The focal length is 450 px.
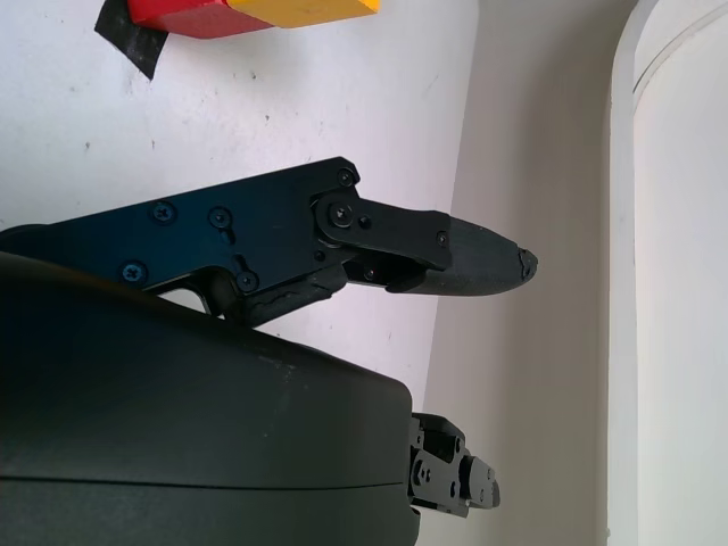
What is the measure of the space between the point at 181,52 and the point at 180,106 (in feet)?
0.08

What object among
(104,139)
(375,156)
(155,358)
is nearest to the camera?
(155,358)

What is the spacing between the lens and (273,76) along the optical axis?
10.99 inches

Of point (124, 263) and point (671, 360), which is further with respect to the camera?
point (671, 360)

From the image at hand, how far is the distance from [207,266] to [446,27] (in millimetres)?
669

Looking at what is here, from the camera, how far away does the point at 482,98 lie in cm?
78.7

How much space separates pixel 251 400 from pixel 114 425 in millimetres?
19

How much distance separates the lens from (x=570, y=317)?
2.164 feet

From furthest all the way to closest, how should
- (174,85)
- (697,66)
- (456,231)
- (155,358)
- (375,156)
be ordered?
(697,66)
(375,156)
(174,85)
(456,231)
(155,358)

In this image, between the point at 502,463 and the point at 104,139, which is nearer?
the point at 104,139

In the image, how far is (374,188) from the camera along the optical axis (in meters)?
0.42

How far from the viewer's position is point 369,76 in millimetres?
406

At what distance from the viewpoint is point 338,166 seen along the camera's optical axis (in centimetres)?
9.3

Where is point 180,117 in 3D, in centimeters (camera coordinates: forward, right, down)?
(21.5, -9.3, -7.6)

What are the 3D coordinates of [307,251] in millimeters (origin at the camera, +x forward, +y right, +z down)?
(86, -13, -4)

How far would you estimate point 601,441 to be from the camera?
54.3 cm

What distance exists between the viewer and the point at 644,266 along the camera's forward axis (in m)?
0.70

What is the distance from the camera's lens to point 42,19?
158 millimetres

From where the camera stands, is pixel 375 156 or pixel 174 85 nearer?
pixel 174 85

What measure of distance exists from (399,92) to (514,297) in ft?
1.17

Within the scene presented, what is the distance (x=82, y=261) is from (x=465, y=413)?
2.003 ft

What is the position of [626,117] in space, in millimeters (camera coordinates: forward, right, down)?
(695, 396, -245)

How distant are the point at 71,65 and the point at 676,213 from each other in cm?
82.2
